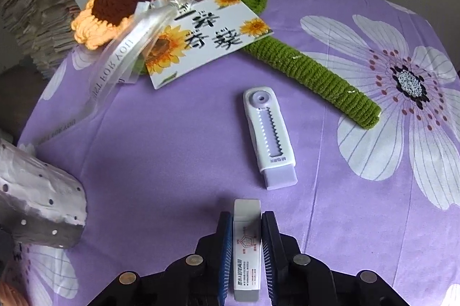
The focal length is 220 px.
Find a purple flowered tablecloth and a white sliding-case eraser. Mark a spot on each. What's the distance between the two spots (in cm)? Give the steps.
Purple flowered tablecloth: at (355, 238), depth ~ 12.7 cm
White sliding-case eraser: at (271, 138), depth ~ 14.3 cm
Difference across the image ~ 8.7 cm
Depth difference = 14.3 - 12.7 = 1.6 cm
Total distance = sqrt(difference across the image**2 + depth difference**2) = sqrt(8.7**2 + 1.6**2) = 8.8 cm
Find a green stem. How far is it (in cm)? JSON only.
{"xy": [312, 74], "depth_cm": 15.2}
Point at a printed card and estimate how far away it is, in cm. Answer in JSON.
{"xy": [205, 35], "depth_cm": 16.6}
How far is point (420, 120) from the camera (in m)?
0.155
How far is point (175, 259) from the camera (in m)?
0.131
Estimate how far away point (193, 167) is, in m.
0.153
